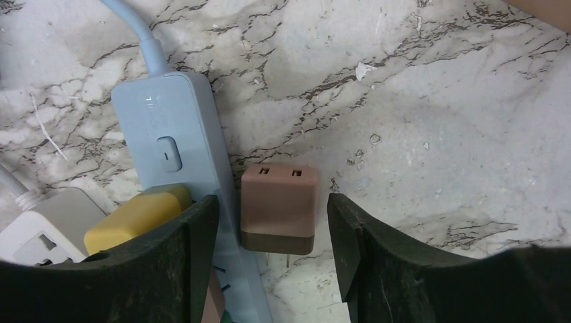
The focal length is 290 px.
From the camera's view, would pushing the white power strip seen at 42,237 on its right side make it slide toward the light blue power strip seen at 163,103? no
In the camera image, does the white power strip seen at 42,237 fail to be on the gripper's right? yes
In a left-to-right mirrored copy of this picture, which half holds the light blue power strip seen at 163,103: right or left? right
